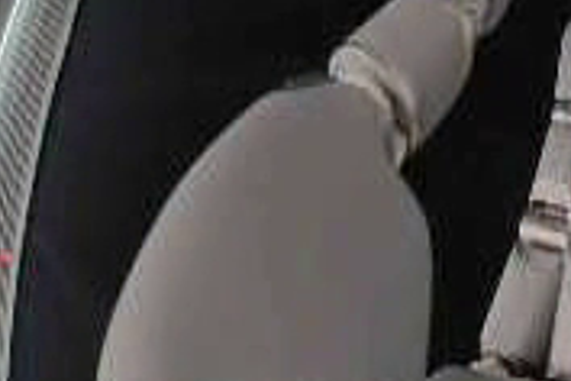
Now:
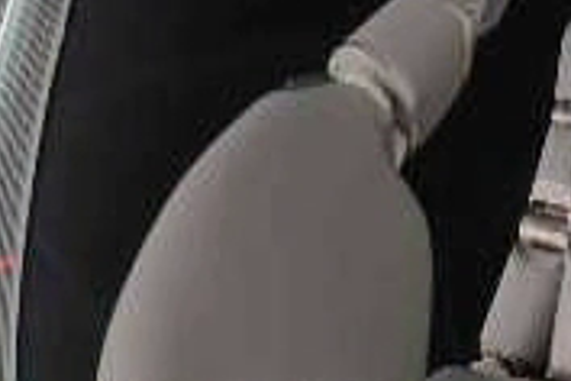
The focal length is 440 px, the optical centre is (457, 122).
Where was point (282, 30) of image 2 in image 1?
[288, 49]
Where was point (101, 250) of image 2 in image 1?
[100, 251]
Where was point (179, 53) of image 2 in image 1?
[185, 63]
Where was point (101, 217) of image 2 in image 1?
[101, 219]
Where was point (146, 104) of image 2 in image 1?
[151, 111]
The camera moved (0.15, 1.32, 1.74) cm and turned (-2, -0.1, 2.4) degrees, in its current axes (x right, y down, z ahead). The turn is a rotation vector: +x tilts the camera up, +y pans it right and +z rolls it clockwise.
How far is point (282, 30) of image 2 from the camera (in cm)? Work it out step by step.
Same point in image 1: (288, 49)
Lens distortion: too large to triangulate
Depth by eye ~ 84.2 cm
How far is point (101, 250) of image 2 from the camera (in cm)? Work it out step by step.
Same point in image 1: (100, 251)
Lens distortion: too large to triangulate
Depth by eye ~ 90.3 cm
